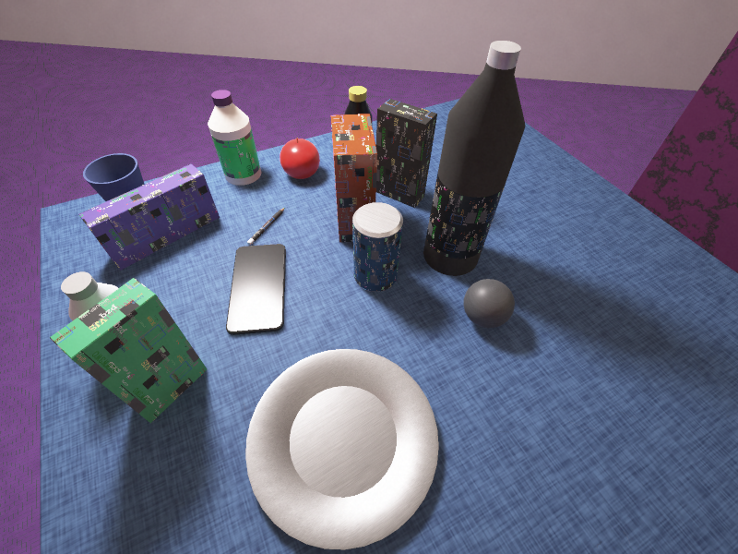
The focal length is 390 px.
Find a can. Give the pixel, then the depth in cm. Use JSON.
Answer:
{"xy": [376, 246], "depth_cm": 50.6}

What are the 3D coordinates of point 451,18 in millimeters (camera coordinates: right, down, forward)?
(512, -1600, 2444)

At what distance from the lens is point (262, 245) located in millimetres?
633

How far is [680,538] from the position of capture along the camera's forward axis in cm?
39.9

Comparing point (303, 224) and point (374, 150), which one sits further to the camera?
point (303, 224)

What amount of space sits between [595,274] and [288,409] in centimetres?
50.0

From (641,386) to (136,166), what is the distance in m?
0.800

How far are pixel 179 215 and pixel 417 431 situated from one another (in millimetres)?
481

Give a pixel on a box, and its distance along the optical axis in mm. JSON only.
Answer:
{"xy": [403, 150], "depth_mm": 633}

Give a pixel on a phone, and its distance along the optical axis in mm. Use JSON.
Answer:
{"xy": [257, 290], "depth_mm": 576}

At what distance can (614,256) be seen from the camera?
2.101 feet

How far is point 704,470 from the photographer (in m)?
0.440

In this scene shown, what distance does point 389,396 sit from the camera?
47.9 cm

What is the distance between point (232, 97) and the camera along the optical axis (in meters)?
2.435

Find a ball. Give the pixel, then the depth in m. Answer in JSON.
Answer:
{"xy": [489, 303], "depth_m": 0.505}

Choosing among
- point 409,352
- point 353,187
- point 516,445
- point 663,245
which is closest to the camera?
point 516,445

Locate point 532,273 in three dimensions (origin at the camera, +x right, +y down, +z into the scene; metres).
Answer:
(0.255, -0.005, 0.614)

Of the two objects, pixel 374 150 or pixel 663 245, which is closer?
pixel 374 150

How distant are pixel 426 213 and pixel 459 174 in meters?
0.225

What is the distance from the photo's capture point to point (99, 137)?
7.031 ft

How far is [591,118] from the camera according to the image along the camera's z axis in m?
2.342
